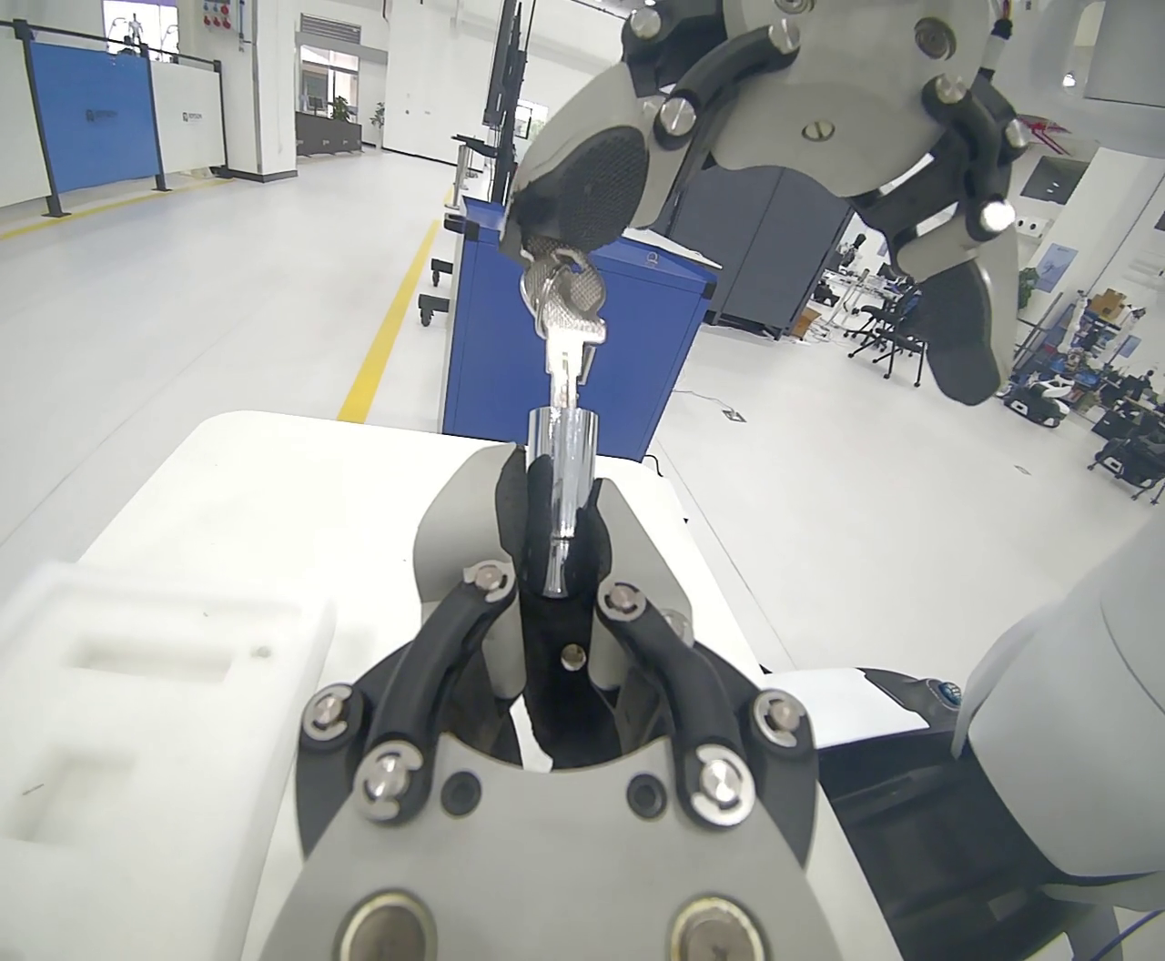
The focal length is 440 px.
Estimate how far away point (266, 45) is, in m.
4.004
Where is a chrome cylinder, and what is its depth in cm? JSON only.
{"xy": [564, 435], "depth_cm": 11.6}
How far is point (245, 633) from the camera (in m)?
0.290
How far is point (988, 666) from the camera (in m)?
0.398
